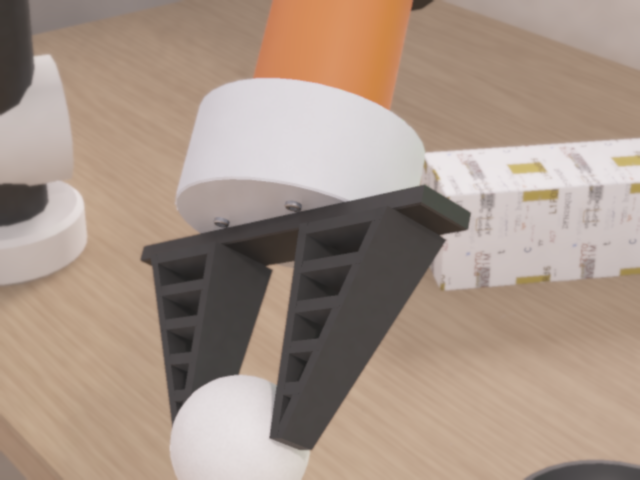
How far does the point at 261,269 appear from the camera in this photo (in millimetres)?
405

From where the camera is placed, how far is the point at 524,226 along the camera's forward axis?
84.5 centimetres

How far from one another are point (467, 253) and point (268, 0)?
25.43 inches

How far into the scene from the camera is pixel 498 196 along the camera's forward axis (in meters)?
0.831

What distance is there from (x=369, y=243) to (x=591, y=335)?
0.499 m

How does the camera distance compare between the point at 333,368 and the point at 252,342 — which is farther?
the point at 252,342

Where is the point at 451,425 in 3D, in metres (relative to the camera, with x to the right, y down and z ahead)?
(0.075, 0.105, 0.727)

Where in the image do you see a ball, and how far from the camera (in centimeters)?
(232, 434), 34.7 centimeters

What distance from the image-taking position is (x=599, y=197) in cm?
84.3

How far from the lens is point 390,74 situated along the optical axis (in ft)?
1.308

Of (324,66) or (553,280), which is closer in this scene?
(324,66)

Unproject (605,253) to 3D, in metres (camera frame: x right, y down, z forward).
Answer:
(0.193, 0.009, 0.865)

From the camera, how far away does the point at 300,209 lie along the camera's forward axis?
0.368 metres

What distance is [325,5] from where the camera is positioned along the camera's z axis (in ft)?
1.284

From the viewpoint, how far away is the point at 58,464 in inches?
27.45

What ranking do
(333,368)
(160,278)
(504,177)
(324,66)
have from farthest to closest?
(504,177) > (160,278) > (324,66) > (333,368)

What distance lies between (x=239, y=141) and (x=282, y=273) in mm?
518

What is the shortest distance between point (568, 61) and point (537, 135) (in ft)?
0.612
